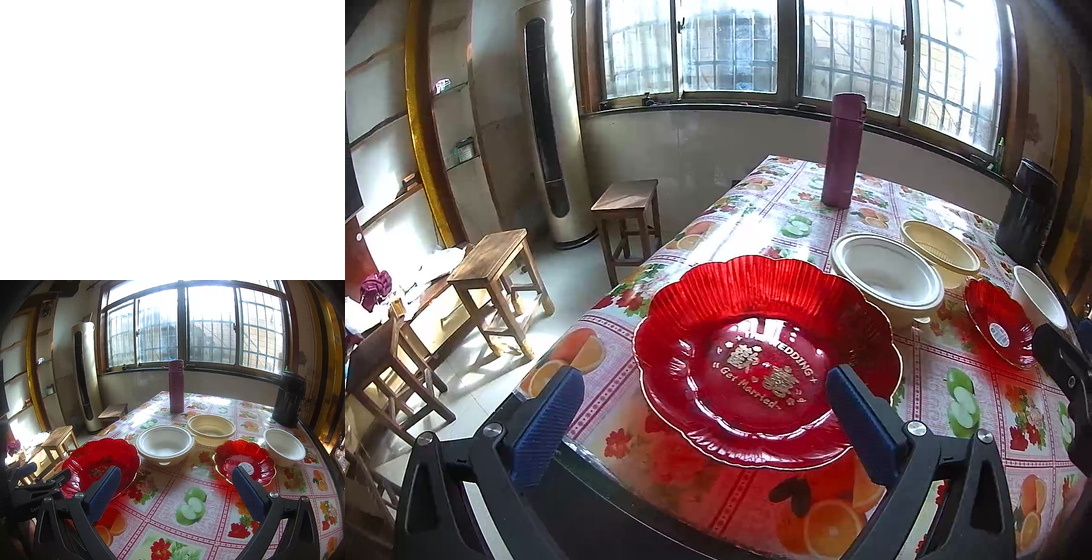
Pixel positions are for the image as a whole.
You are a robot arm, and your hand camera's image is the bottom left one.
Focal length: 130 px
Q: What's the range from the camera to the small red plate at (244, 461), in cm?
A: 30.1 centimeters.
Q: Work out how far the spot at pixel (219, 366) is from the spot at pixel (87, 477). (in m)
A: 1.500 meters.
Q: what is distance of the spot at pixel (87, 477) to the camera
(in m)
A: 0.253 meters.
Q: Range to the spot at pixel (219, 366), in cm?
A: 130.8 centimeters.
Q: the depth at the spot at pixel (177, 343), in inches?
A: 52.1 inches.
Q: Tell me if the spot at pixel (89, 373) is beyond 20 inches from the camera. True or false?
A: True.
